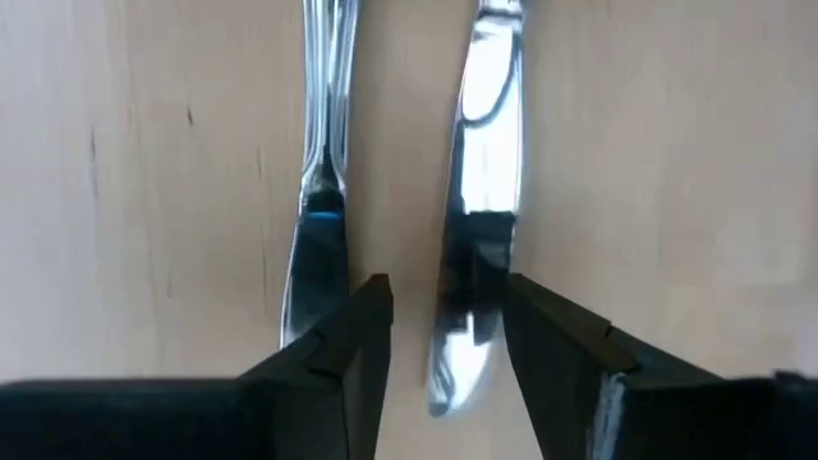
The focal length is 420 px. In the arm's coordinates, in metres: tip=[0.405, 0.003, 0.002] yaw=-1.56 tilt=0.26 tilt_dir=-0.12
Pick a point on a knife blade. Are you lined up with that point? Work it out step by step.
Knife blade: pixel (479, 256)
Going straight down, the gripper lands at: (447, 299)
Offset right in the picture ≈ 0.008 m
Offset up in the picture ≈ 0.012 m
Picture right, in the arm's axes = (cos(yaw), sin(yaw)) = (cos(-1.56), sin(-1.56)) = (0.011, -1.000)
Picture up, in the arm's axes = (-sin(yaw), cos(yaw)) = (1.000, 0.011)
Move = offset right × picture right + offset up × picture up = 0.008 × (0.011, -1.000) + 0.012 × (1.000, 0.011) = (0.012, -0.008) m
Target = tip + move = (0.405, 0.003) + (0.012, -0.008) = (0.417, -0.005) m
Distance to move = √(0.012² + (-0.008)²) = 0.014 m
Lined up (within 0.02 m)? 0.014 < 0.02, so yes
